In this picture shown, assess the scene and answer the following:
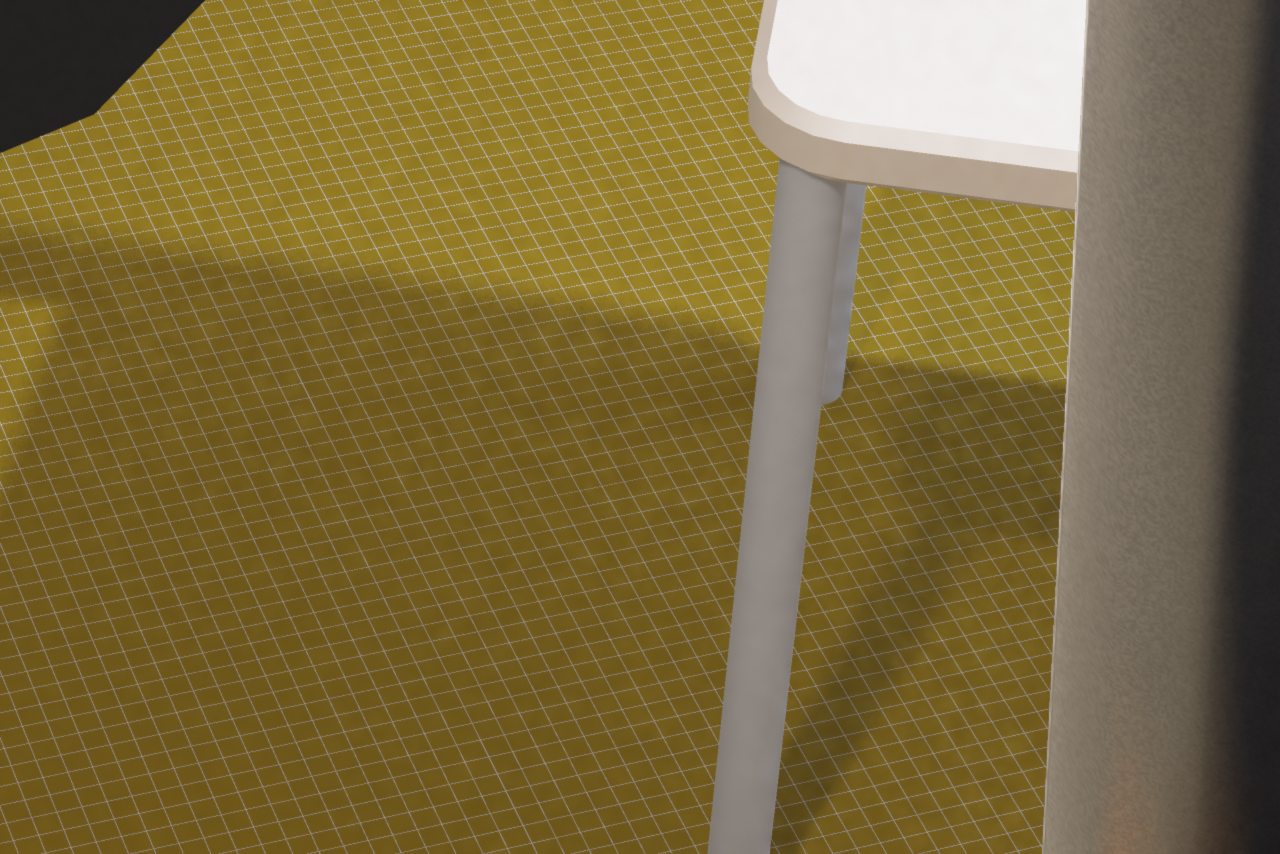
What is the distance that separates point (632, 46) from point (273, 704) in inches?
22.62

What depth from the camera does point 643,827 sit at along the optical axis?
2268mm

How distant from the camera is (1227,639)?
2.205 feet

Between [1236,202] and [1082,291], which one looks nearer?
[1236,202]

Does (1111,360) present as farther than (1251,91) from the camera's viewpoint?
Yes

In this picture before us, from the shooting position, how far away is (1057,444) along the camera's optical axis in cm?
249.9

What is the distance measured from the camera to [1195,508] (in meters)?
0.661

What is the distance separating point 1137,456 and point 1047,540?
1.784 metres

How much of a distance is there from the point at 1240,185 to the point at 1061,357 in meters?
1.937

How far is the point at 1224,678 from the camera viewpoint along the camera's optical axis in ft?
2.220

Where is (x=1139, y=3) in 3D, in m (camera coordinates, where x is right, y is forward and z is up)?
(0.063, 0.620, 0.054)

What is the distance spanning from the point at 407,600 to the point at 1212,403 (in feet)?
5.715

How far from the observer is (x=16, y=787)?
2261 millimetres

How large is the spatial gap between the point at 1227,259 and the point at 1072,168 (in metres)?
1.294

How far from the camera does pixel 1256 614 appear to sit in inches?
26.28

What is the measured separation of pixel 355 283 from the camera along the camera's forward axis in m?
2.563

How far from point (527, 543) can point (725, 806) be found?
281 millimetres

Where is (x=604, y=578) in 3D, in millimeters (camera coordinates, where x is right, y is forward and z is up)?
(-17, 2398, -74)

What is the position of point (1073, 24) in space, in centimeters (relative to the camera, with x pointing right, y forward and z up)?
(17.6, 198.5, 16.4)

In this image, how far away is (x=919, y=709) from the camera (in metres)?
2.341
